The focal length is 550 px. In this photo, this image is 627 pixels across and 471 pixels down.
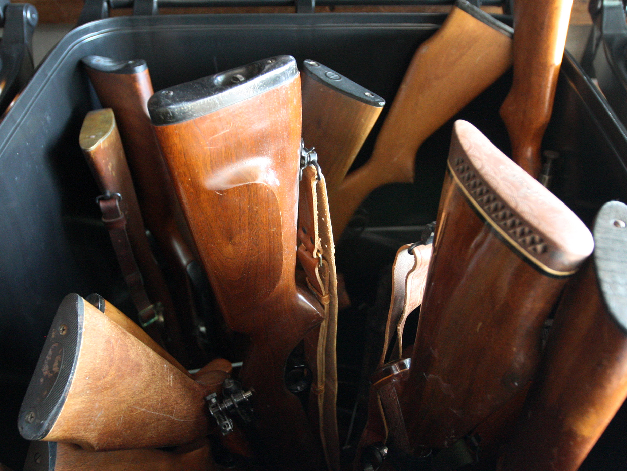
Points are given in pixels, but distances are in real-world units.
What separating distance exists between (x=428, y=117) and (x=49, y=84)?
1.84 feet

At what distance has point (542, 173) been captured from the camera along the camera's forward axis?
0.80 meters

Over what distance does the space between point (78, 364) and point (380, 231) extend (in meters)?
0.70

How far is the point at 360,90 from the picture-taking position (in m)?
0.78

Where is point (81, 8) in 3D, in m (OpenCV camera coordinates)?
(-0.47, -0.46, 1.12)

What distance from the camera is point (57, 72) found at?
76 centimetres

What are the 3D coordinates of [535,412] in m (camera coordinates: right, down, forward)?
(0.18, 0.14, 0.45)

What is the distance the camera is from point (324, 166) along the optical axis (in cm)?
86

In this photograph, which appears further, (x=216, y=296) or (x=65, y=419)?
(x=216, y=296)

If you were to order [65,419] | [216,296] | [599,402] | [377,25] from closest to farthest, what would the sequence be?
[599,402]
[65,419]
[216,296]
[377,25]

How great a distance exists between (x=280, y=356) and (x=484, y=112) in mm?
543

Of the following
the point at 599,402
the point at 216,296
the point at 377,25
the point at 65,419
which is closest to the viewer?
the point at 599,402

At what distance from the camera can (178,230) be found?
89 cm

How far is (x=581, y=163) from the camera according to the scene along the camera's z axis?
731mm

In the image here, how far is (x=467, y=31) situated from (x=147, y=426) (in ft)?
2.30

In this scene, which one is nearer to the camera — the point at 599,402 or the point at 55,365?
the point at 599,402

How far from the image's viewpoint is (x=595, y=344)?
35 centimetres

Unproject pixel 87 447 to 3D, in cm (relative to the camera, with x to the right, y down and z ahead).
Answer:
(-21, 20, 50)

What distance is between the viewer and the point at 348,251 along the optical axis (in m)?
1.02

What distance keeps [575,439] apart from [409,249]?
0.32 meters

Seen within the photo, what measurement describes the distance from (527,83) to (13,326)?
2.43ft

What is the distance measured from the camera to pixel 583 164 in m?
0.72
